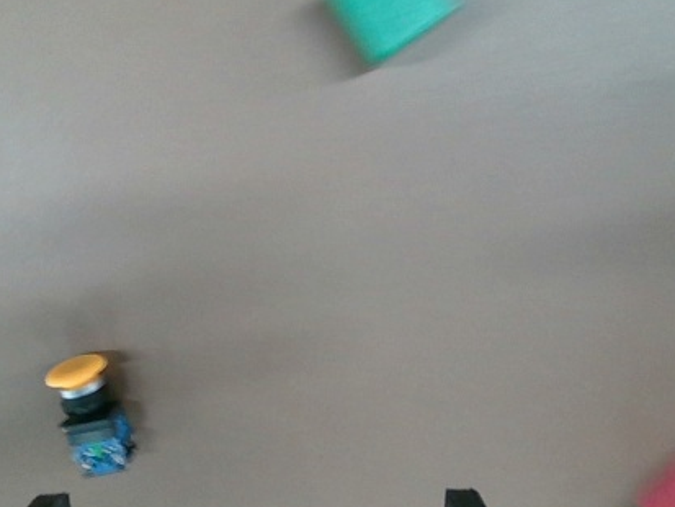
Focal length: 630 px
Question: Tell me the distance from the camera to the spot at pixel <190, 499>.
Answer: Approximately 45.7cm

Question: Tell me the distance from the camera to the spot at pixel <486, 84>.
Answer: Approximately 39.2cm

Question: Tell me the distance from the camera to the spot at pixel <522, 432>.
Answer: Approximately 44.1cm

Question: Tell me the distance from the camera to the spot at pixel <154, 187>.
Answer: Approximately 40.7cm

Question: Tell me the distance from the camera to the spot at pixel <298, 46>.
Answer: Approximately 38.7cm

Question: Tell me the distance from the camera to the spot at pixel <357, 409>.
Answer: Approximately 44.0cm

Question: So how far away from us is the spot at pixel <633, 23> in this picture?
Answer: Approximately 38.4cm

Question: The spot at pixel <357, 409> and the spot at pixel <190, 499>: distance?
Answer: Approximately 14.4cm

